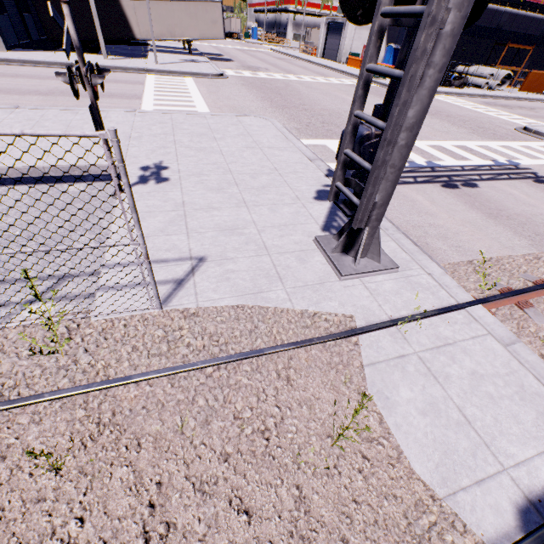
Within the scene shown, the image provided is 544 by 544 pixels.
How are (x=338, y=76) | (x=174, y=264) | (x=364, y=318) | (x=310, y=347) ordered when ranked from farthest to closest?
1. (x=338, y=76)
2. (x=174, y=264)
3. (x=364, y=318)
4. (x=310, y=347)

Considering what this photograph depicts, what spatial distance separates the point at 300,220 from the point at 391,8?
128 inches

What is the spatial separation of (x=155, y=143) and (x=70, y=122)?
309 centimetres

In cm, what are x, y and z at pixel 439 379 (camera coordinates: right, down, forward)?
(193, 124, 313)

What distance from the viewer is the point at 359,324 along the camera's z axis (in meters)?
3.63

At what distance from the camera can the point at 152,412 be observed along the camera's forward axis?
250 cm

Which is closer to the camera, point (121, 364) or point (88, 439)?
point (88, 439)

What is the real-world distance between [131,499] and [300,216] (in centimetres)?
485

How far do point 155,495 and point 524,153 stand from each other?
17.5m

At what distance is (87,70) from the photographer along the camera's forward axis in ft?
14.0

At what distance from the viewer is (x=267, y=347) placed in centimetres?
310

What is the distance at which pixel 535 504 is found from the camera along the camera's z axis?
2.34 meters

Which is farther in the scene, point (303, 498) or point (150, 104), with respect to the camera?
point (150, 104)

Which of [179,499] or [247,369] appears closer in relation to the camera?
[179,499]

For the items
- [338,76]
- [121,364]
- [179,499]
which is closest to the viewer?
[179,499]

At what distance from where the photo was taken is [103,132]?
2104 millimetres

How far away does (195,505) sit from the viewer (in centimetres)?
206

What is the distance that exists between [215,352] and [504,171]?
491 inches

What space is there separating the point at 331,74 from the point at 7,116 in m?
30.7

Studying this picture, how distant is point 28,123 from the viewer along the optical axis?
8.09 m

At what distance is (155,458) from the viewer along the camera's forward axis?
2252mm

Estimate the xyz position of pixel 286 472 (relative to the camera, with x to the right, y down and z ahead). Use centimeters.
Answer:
(12, 168, 229)

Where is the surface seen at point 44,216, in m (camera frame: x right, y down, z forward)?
(-4.48, -1.10, 5.36)
